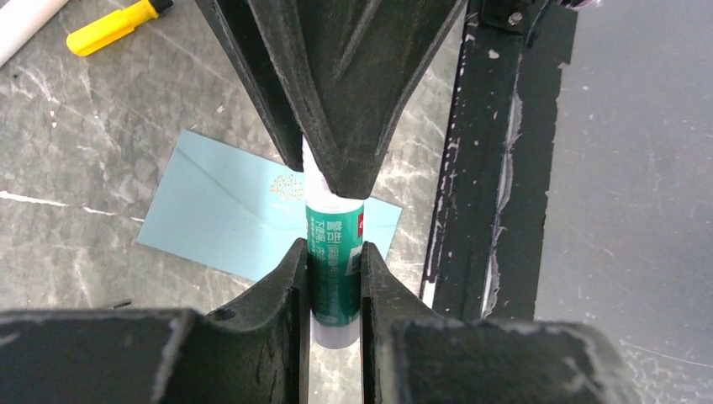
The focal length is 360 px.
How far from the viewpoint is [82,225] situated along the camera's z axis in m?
0.319

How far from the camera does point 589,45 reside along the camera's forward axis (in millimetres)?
406

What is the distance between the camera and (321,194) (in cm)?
10.8

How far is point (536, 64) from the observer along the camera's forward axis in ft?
1.290

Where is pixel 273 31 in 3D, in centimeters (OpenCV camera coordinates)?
(-1.7, -3.5, 7.4)

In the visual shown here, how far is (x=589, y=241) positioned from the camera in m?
0.382

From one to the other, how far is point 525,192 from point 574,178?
6.2cm

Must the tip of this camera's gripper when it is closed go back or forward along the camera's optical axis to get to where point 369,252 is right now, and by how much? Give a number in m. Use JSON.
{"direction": "back", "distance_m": 0.024}

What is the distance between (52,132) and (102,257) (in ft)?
0.402

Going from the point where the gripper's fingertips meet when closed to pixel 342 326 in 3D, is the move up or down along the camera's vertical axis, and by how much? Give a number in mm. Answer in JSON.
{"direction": "down", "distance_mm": 27}

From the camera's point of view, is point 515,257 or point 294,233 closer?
point 294,233

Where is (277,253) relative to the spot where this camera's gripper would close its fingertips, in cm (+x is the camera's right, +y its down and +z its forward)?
(-6.7, 2.8, 18.9)

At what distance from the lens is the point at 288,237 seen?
1.117ft

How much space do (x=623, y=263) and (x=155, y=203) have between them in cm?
47.7

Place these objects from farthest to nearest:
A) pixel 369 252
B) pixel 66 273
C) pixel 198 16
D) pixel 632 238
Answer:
pixel 632 238 → pixel 198 16 → pixel 66 273 → pixel 369 252

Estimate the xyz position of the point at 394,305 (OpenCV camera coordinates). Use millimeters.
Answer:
(9, 23, 82)

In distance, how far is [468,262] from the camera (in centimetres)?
36.2

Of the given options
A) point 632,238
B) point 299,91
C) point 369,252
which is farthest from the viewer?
point 632,238

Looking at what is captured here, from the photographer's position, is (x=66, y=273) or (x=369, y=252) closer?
(x=369, y=252)

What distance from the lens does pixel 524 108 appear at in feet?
1.266

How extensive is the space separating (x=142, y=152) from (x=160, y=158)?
1.7 cm

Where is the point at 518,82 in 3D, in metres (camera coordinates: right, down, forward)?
(0.175, -0.131, 0.388)

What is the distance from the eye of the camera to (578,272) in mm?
376

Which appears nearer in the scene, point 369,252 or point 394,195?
point 369,252

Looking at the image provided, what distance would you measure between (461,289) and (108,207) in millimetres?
339

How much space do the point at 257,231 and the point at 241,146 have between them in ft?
0.272

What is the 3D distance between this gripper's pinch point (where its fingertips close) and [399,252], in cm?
21.5
